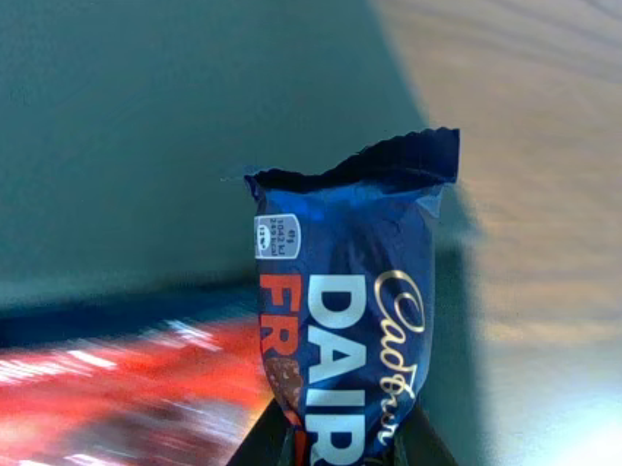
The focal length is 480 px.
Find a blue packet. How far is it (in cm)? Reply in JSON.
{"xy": [346, 218], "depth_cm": 7.5}
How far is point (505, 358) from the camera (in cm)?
29.9
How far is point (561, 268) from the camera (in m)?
0.32
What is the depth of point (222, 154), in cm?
23.3
